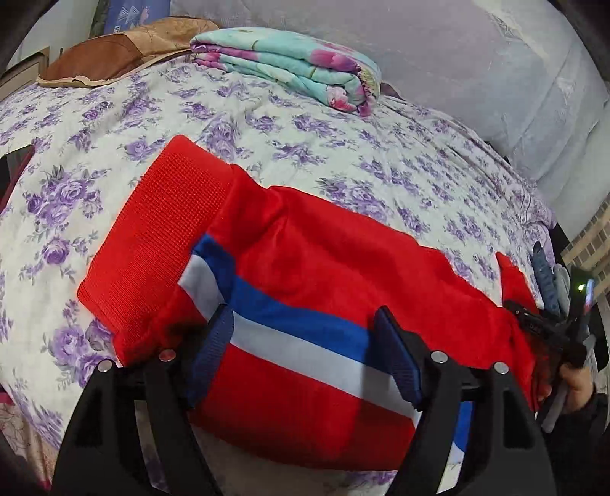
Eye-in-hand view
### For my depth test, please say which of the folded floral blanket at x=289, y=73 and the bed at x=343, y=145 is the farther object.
The folded floral blanket

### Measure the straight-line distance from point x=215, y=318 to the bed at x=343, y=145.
About 269 millimetres

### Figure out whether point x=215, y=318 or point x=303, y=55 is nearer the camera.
Point x=215, y=318

